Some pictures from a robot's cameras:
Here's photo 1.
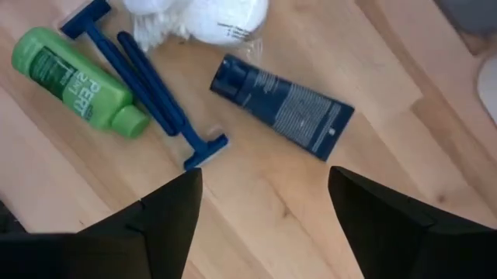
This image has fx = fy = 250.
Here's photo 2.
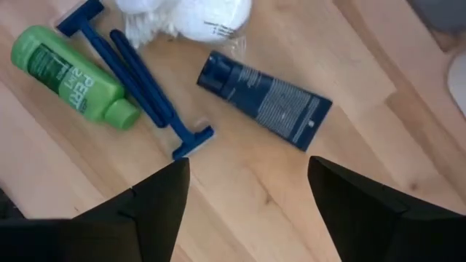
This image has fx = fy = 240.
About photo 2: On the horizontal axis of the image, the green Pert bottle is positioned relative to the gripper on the left.
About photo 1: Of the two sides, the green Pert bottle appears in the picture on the left.
